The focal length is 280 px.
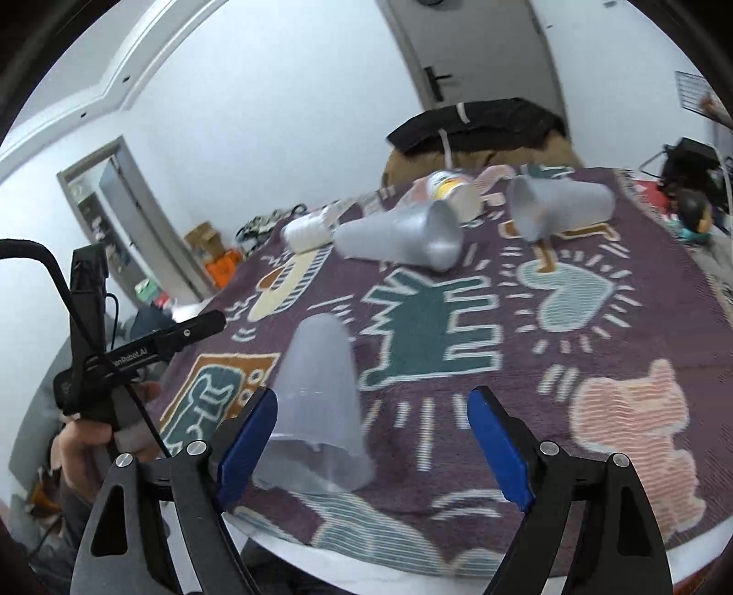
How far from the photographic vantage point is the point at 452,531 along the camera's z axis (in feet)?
0.451

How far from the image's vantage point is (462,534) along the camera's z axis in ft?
0.436

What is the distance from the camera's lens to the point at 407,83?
1242mm

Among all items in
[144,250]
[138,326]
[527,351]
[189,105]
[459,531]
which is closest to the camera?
[459,531]

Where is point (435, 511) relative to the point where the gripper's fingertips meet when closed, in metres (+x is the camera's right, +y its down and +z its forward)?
(0.042, 0.096, 0.023)

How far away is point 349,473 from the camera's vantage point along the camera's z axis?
19.5 centimetres

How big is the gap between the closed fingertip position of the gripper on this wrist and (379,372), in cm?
13.4

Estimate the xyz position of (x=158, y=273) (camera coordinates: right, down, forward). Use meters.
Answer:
(-2.553, -0.489, 2.661)

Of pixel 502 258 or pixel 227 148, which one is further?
pixel 227 148

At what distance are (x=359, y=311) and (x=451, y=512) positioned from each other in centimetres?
24.5

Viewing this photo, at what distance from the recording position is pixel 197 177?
1.954m

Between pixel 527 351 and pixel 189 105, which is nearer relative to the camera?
pixel 527 351

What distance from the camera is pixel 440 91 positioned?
123.3 centimetres

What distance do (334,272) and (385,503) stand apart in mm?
343

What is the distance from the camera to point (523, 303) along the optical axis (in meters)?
0.256

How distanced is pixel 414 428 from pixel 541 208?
27.2 cm

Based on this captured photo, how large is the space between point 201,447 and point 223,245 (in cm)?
289.7

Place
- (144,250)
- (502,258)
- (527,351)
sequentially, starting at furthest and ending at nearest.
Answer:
1. (144,250)
2. (502,258)
3. (527,351)

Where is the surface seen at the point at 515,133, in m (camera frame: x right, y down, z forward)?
(0.351, -0.442, 0.517)

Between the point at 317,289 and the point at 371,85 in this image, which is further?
the point at 371,85

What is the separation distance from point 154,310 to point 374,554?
5.466 ft

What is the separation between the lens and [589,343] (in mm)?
191

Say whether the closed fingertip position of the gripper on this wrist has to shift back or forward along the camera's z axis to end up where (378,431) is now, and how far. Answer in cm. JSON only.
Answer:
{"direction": "forward", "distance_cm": 8.7}

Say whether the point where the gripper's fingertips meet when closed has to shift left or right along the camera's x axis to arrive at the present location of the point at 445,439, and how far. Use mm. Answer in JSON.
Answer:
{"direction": "right", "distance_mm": 54}

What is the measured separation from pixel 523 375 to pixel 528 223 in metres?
0.216

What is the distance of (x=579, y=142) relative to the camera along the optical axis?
1063mm

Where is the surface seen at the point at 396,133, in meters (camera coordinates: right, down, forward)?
(0.075, -0.521, 0.692)
